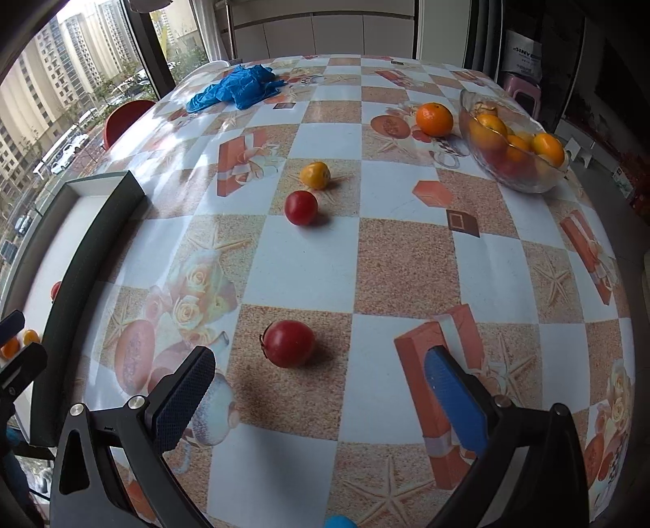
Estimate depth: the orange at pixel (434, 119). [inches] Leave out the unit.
7
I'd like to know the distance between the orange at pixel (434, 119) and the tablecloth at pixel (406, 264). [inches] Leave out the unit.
6
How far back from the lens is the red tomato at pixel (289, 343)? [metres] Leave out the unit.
0.11
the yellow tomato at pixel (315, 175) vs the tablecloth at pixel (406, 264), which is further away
yellow tomato
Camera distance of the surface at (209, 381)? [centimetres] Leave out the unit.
10
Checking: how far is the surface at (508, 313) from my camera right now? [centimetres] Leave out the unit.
12
